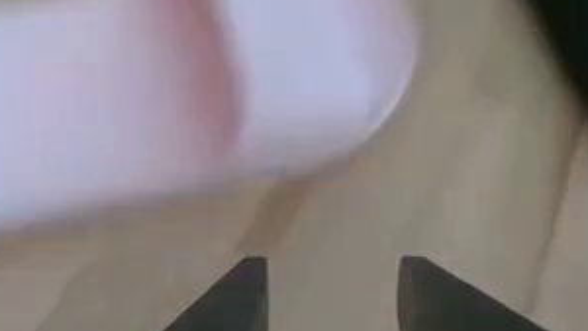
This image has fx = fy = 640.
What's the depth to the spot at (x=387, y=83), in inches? It's about 10.7 in away.
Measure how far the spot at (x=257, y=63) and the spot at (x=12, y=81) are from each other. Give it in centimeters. Around 8.8 cm.
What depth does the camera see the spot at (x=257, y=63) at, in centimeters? 22.2 cm, roughly.
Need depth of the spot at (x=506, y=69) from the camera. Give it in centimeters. Its depth is about 36.2 cm.
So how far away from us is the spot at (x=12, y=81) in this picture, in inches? It's roughly 8.8 in from the lens.
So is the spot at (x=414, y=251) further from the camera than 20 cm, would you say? Yep.
